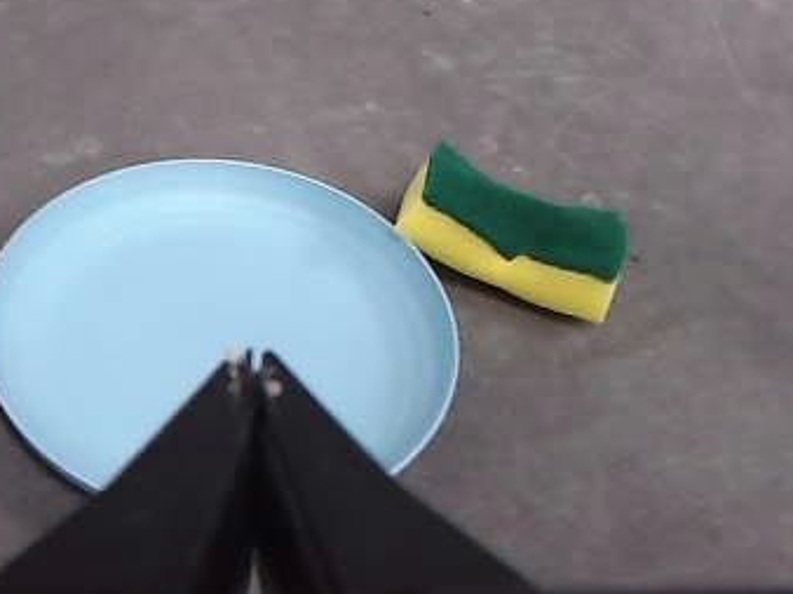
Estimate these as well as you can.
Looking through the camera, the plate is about 492mm away.
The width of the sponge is 44mm.
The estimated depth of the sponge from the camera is 480mm.
